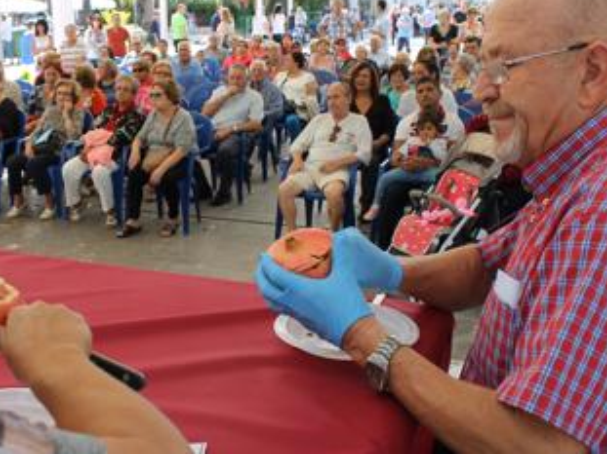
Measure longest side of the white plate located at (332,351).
182 mm
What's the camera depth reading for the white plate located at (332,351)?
1213 mm
